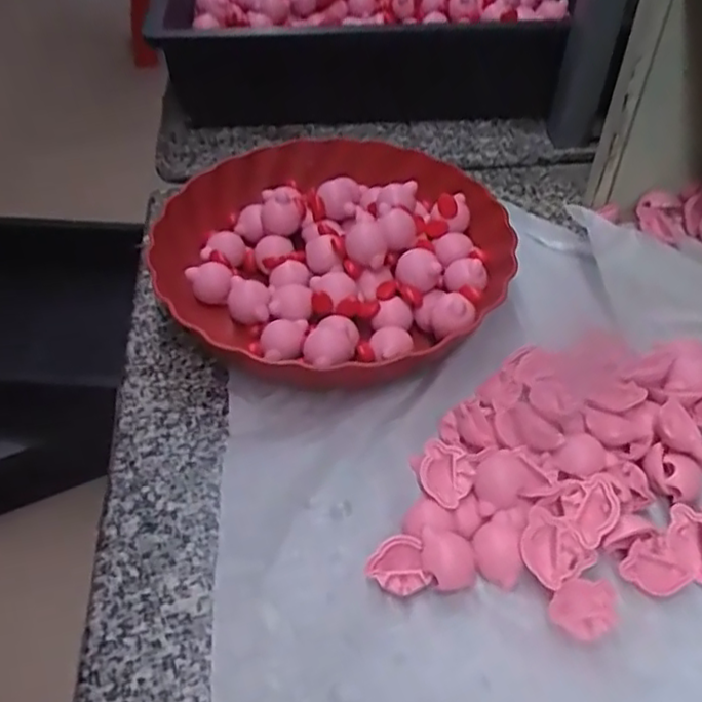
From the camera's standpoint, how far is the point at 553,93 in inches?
25.59

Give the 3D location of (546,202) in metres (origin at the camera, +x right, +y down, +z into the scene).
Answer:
(0.168, -0.127, 0.590)

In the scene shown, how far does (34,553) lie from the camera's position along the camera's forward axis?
136.3 cm

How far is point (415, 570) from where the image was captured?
1.140 ft

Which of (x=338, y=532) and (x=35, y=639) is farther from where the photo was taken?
(x=35, y=639)

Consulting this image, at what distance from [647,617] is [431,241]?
293 mm

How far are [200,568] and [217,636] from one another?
0.125ft

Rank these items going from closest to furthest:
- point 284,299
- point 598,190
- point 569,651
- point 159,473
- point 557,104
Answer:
point 569,651
point 159,473
point 284,299
point 598,190
point 557,104

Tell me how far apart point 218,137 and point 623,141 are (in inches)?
14.50

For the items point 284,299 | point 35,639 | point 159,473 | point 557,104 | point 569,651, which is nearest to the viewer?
point 569,651

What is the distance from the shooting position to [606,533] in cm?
34.6

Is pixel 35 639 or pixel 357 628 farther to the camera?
pixel 35 639

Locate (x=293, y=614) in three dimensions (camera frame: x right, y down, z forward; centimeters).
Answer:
(-2.9, 13.1, 34.3)

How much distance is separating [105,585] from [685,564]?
298 millimetres

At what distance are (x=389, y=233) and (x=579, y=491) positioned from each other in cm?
21.2

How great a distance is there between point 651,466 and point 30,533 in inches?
50.72

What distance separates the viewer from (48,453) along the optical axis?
3.911 feet

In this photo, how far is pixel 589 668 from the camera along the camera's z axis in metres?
0.319

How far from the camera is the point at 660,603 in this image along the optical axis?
34.2 centimetres

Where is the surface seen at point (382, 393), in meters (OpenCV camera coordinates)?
(0.020, 0.027, 0.438)

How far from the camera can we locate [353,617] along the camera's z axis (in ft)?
1.121

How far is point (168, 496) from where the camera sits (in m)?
0.392
